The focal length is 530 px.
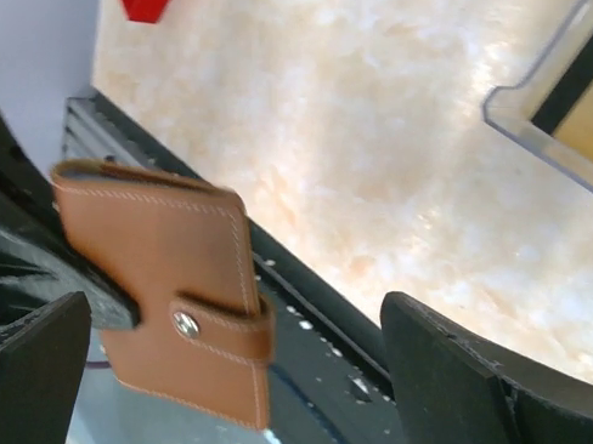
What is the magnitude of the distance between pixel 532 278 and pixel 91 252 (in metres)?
0.222

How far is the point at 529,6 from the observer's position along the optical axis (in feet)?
0.893

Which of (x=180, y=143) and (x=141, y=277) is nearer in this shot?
(x=141, y=277)

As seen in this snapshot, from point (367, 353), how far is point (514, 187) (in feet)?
0.524

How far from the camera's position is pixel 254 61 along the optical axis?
42.5 cm

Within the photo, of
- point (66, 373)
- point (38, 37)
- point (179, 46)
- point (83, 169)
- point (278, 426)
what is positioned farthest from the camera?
point (38, 37)

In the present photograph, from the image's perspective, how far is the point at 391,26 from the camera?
1.082 feet

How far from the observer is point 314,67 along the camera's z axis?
1.245 ft

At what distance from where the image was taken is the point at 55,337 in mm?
115

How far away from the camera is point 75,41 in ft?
2.218

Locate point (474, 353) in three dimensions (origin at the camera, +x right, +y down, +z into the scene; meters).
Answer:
(0.033, 0.025, 0.101)

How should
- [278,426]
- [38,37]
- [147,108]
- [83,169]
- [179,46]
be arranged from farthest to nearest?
1. [38,37]
2. [147,108]
3. [179,46]
4. [278,426]
5. [83,169]

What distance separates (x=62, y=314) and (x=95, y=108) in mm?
633

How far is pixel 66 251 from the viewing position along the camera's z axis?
191mm

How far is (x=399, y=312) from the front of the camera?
0.136m

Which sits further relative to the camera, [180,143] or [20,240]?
[180,143]

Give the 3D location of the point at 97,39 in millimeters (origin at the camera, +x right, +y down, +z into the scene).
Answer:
(-243, -224, 624)

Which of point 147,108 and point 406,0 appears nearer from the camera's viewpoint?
point 406,0

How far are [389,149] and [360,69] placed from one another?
0.058 m

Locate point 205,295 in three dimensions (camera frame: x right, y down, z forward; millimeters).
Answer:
(-31, 25, 175)

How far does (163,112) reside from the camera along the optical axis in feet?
1.757

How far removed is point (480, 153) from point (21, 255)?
23.7 cm

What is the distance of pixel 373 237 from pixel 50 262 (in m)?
0.221
